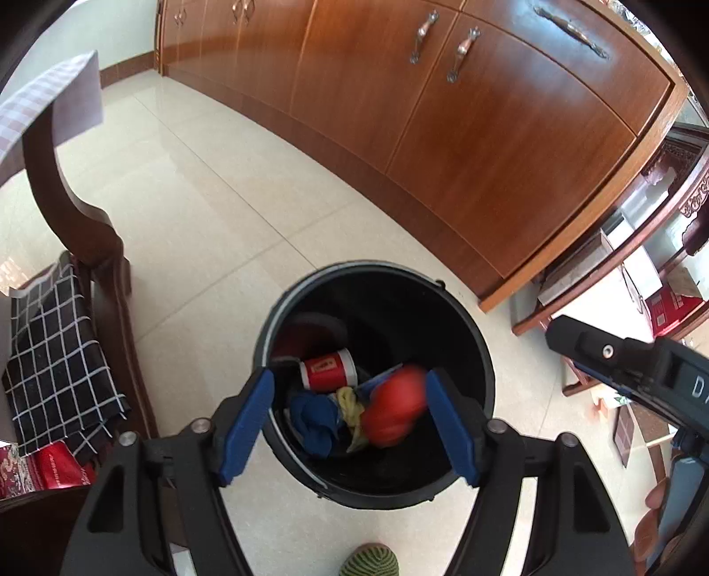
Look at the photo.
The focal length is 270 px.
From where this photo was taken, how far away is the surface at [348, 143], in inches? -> 24.4 in
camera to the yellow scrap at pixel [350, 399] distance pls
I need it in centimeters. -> 38.0 cm
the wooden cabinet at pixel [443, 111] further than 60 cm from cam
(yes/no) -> No
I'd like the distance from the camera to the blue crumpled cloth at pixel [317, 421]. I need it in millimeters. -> 325 mm
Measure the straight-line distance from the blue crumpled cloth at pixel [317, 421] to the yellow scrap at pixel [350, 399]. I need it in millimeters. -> 71 mm
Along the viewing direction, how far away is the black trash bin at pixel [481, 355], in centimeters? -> 26.4 cm
